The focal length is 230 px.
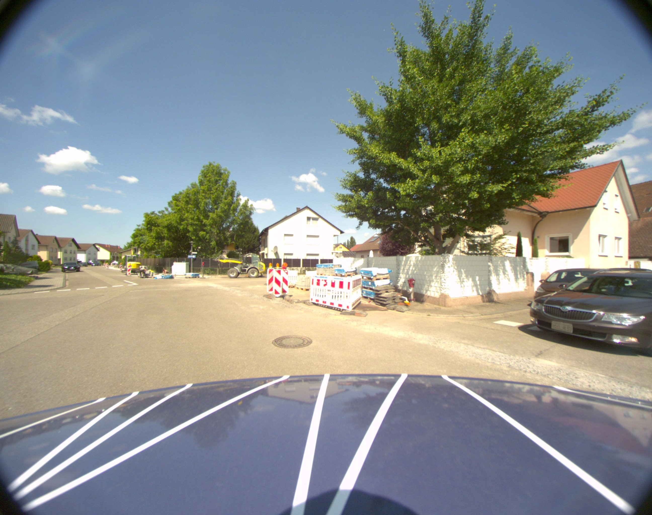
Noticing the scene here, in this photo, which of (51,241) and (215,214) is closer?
(215,214)

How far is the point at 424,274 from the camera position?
941 centimetres

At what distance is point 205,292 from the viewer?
12.1 m

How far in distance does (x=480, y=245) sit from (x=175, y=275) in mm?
28011

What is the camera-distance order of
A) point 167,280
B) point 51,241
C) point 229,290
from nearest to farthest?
point 229,290
point 167,280
point 51,241

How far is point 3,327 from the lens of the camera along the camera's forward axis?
5810 mm

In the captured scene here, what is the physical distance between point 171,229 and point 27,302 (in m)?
21.4

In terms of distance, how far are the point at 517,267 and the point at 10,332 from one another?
56.7ft

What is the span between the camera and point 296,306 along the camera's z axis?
8848 mm

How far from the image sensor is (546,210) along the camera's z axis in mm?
15718

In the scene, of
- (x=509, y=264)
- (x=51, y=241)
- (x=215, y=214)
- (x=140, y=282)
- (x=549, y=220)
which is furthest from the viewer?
(x=51, y=241)

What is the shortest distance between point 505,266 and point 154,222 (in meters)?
34.2

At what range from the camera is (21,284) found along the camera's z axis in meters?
14.4

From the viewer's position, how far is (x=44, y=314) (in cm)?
714

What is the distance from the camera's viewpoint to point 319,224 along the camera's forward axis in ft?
114

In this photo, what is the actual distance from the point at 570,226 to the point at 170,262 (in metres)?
37.6

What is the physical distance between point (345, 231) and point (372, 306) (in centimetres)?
2666

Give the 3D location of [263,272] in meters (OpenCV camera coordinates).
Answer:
(-6.55, 1.25, 23.37)

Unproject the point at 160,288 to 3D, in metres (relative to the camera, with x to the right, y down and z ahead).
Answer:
(-10.03, 1.71, 13.77)

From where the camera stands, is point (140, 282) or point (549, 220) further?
point (140, 282)

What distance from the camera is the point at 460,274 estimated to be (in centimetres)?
879

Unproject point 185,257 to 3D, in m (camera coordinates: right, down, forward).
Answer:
(-19.94, -0.40, 32.06)
